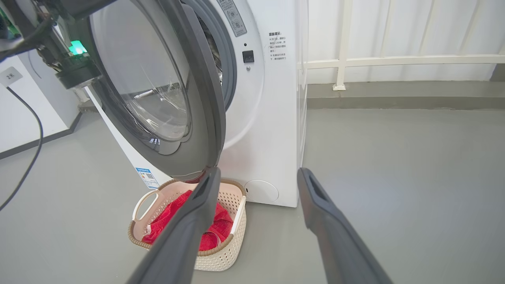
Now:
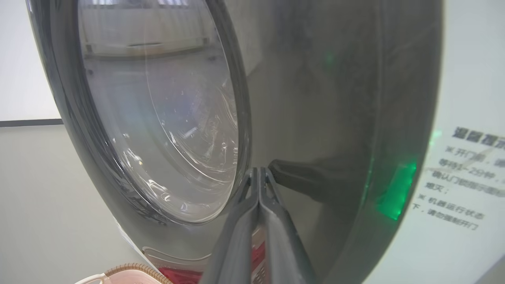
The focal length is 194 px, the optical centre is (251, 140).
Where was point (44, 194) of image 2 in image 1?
[79, 181]
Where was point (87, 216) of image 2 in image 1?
[125, 178]
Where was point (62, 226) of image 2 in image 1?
[110, 189]
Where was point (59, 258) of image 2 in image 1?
[122, 202]
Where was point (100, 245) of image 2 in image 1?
[146, 186]
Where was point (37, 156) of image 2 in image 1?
[49, 165]
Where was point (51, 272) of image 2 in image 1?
[122, 210]
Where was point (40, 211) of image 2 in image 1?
[85, 189]
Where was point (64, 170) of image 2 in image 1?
[82, 164]
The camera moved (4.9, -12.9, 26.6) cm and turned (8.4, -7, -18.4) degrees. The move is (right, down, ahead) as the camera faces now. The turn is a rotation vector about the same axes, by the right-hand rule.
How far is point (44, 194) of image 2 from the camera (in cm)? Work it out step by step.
Same point in image 1: (79, 181)
Lens distortion: too large to triangulate
Depth ~ 70.3 cm
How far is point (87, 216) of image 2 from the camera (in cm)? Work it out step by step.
Same point in image 1: (125, 178)
Lens distortion: too large to triangulate
Depth ~ 63.5 cm
